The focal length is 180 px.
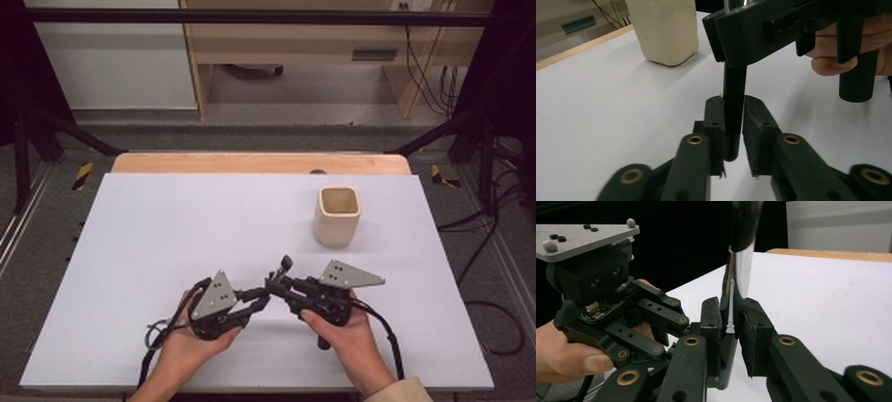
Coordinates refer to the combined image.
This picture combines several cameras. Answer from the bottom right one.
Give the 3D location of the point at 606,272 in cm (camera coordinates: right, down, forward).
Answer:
(-7.5, -2.0, 12.8)

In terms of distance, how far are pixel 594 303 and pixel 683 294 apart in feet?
1.09

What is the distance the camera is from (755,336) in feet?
0.24

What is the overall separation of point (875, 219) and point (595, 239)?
5.031 ft

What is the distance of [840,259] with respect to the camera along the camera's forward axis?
15.34 inches

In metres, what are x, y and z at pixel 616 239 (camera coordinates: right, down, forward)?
(-0.064, -0.041, 0.120)

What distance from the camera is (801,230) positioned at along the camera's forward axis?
60.30 inches

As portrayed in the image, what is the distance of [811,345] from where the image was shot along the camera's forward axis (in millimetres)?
218

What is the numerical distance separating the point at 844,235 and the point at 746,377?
150.8 centimetres

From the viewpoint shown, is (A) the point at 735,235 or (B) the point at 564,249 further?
(B) the point at 564,249

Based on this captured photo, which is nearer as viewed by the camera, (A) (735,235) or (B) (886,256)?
(A) (735,235)

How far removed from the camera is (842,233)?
4.239ft

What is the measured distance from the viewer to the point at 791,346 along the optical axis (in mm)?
66

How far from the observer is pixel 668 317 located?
0.481 ft

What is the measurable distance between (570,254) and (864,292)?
0.35 meters

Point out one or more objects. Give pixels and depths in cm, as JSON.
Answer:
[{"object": "silver ferrule", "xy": [742, 264], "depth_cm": 7.2}]

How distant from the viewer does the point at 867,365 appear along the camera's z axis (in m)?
0.18
